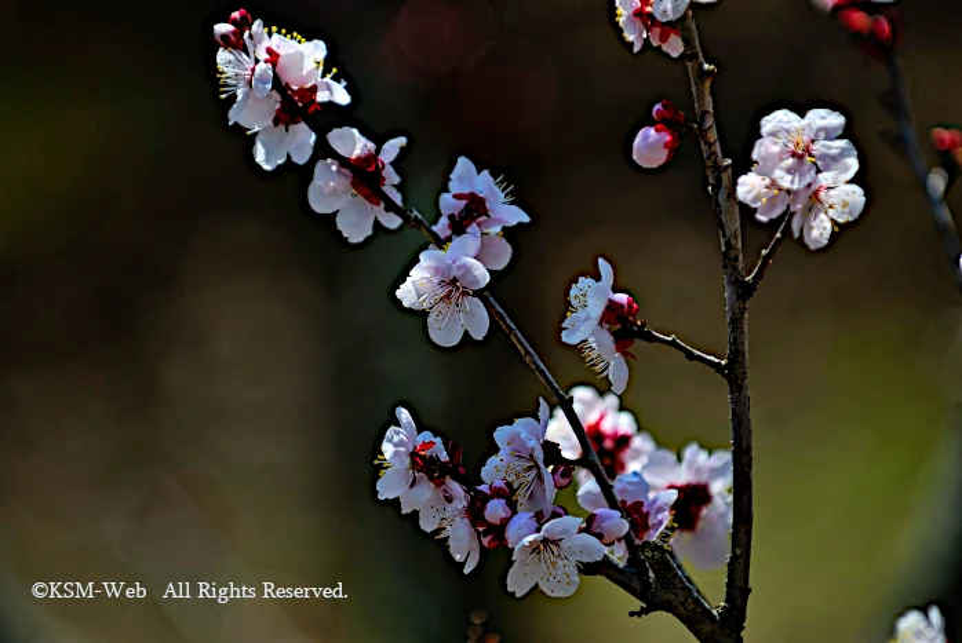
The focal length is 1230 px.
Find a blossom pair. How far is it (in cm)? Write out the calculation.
Location: (273, 87)
Endpoints: (240, 10), (306, 161)
Span in pixels = sqrt((306 - 240)**2 + (161 - 10)**2) = 165 px
Real span ~ 4.2 cm
Distance = focal length * real span / span in pixels = 1230 * 4.2 / 165 = 31.3 cm
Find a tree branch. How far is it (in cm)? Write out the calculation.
Location: (677, 346)
Endpoints: (629, 328), (725, 368)
Span in pixels = sqrt((725 - 629)**2 + (368 - 328)**2) = 104 px
Real span ~ 2.6 cm
Distance = focal length * real span / span in pixels = 1230 * 2.6 / 104 = 30.8 cm
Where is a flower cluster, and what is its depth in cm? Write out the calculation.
Location: (538, 483)
Endpoints: (378, 483), (728, 503)
Span in pixels = sqrt((728 - 378)**2 + (503 - 483)**2) = 351 px
Real span ~ 8.7 cm
Distance = focal length * real span / span in pixels = 1230 * 8.7 / 351 = 30.5 cm
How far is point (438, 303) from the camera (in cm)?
30.4
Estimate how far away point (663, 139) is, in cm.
31.2
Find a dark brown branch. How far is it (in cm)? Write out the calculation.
Location: (507, 328)
Endpoints: (321, 130), (640, 559)
Span in pixels = sqrt((640 - 321)**2 + (559 - 130)**2) = 535 px
Real span ~ 13.4 cm
Distance = focal length * real span / span in pixels = 1230 * 13.4 / 535 = 30.8 cm
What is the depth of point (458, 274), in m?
0.295
